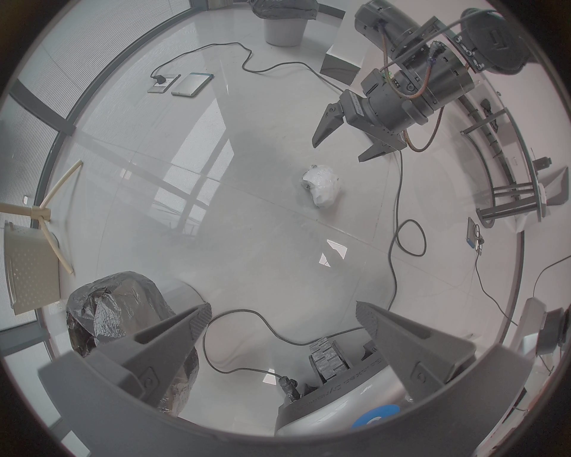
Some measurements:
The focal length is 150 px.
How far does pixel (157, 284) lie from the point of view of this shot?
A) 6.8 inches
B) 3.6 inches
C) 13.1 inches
C

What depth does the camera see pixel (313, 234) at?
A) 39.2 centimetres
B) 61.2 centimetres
A

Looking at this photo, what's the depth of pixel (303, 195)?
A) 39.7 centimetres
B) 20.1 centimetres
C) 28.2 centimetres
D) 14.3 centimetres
A

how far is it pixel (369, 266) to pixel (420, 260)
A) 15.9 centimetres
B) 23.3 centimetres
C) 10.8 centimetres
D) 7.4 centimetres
B

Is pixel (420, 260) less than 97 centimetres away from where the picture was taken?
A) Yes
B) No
A

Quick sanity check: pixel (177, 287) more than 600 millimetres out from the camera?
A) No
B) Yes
A

